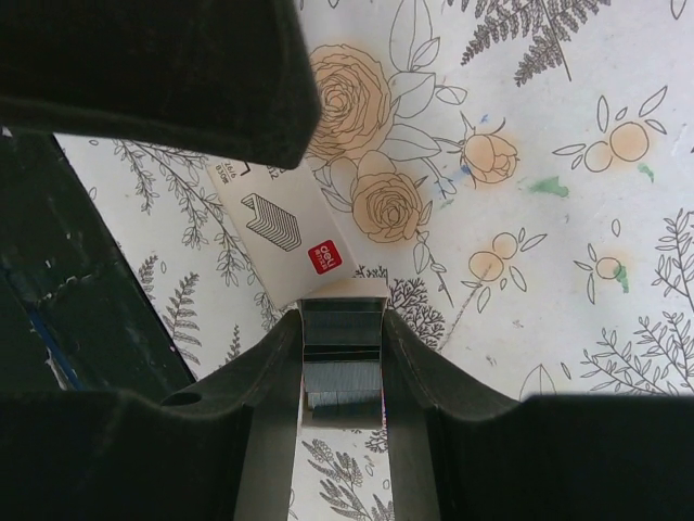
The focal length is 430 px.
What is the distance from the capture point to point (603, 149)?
0.459ft

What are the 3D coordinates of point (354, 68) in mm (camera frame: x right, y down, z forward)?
(2, -68, 148)

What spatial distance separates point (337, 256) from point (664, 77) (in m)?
0.116

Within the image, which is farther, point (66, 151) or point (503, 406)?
point (66, 151)

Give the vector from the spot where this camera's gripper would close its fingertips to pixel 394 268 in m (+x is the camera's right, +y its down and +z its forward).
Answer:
(0.019, -0.018, 0.016)

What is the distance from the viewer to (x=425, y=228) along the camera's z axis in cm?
15.9

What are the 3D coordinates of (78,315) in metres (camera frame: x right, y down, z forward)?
(-0.131, 0.024, 0.205)

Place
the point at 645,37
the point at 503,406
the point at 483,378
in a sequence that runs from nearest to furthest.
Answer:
the point at 503,406 → the point at 645,37 → the point at 483,378

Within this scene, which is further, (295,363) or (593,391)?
(593,391)

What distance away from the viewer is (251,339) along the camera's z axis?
18.7cm

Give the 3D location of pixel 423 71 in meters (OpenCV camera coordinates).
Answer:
(0.026, -0.066, 0.144)

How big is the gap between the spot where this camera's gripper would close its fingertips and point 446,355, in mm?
50

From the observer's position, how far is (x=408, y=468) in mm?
74

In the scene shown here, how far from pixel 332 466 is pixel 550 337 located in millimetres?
113

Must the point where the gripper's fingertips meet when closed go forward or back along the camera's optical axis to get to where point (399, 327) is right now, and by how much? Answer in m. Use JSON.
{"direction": "back", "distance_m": 0.026}

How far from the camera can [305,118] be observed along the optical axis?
69mm

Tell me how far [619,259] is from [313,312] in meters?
0.108

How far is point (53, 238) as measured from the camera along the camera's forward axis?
19.5 centimetres

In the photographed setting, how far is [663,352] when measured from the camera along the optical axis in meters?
0.154

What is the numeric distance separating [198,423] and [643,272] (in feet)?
0.523

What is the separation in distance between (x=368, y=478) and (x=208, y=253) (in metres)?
0.125

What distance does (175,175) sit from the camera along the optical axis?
17.2cm

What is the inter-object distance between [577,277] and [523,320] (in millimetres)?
25

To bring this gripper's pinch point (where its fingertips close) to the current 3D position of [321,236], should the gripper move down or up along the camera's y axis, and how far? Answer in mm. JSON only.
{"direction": "up", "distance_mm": 28}

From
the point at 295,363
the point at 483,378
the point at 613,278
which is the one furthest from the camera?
the point at 483,378

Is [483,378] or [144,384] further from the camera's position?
[144,384]

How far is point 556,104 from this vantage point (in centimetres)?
13.9
